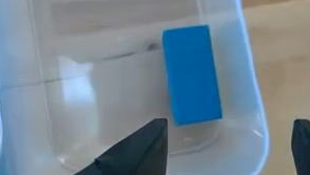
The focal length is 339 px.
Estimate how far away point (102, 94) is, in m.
0.240
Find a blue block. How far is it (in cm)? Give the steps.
Pixel: (190, 74)
Opposite edges: (185, 27), (198, 122)
Size in the image = √((198 - 185)² + (122 - 27)²) = 96 px
Physical size ≈ 6.1 cm
Distance = focal length · physical size / size in the image = 339 · 6.1 / 96 = 21.5 cm
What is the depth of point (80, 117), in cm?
23.7
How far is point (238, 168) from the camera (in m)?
0.247
